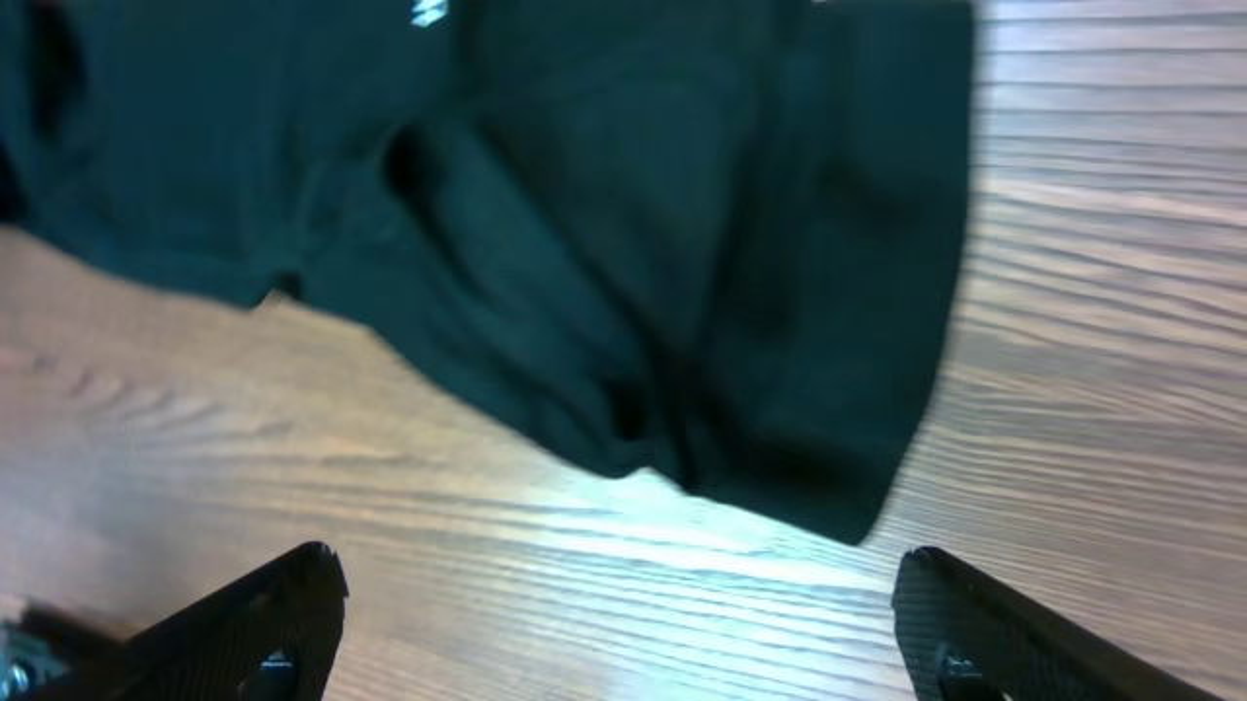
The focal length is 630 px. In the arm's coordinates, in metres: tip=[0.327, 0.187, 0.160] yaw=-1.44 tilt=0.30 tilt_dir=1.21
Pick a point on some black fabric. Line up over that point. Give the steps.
Black fabric: at (616, 193)
Spot straight below the gripper: (732, 322)
Offset right in the picture: about -0.046 m
Offset up in the picture: about 0.048 m
Picture right, in the arm's axes = (cos(yaw), sin(yaw)) = (cos(-1.44), sin(-1.44)) = (0.130, -0.991)
Picture up, in the arm's axes = (-sin(yaw), cos(yaw)) = (0.991, 0.130)
Move = offset right * picture right + offset up * picture up = -0.046 * (0.130, -0.991) + 0.048 * (0.991, 0.130) = (0.042, 0.052) m
Goal = tip + move = (0.327, 0.187) + (0.042, 0.052) = (0.369, 0.239) m
Distance to move = sqrt(0.042^2 + 0.052^2) = 0.067 m
Already lined up (within 0.02 m)? 0.067 >= 0.02, so no
